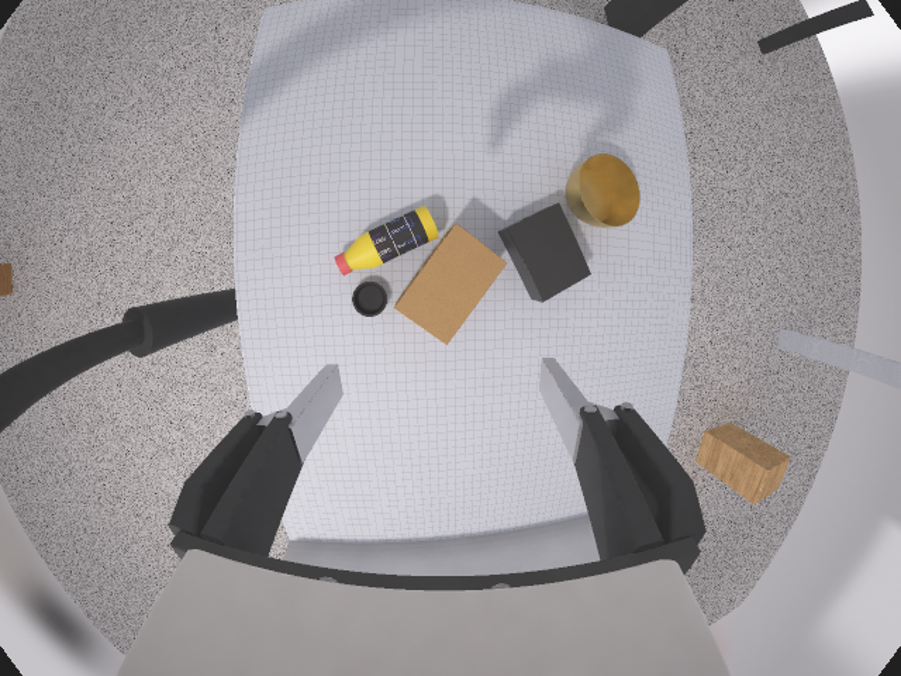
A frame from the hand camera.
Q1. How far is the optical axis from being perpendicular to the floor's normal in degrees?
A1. 76

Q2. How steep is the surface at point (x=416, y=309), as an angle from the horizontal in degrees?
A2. 0

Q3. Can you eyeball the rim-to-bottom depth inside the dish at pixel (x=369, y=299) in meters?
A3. 0.012

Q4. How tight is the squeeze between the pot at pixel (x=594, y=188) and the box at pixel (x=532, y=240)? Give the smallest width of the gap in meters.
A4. 0.027

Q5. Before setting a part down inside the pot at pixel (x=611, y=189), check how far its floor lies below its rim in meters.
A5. 0.062

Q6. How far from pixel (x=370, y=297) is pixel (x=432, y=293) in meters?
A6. 0.112

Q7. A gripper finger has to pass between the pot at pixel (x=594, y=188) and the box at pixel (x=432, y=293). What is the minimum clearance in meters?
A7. 0.147

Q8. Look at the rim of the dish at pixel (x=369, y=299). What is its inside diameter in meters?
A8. 0.044

